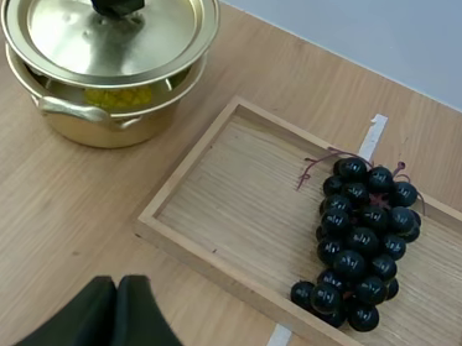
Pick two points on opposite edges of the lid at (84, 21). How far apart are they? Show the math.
True size ≈ 16.6 cm
Edge pixels: (3, 28), (218, 11)
Size in pixels = sqrt((218 - 3)^2 + (28 - 11)^2) = 216 px
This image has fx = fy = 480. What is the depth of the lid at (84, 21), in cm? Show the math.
Depth = focal length * true size / size in pixels = 480 * 16.6 / 216 = 36.9 cm
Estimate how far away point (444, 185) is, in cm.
44.0
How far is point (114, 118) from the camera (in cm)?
35.3
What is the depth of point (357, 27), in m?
0.50
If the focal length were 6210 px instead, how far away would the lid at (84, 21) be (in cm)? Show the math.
Depth = focal length * true size / size in pixels = 6210 * 16.6 / 216 = 477.3 cm
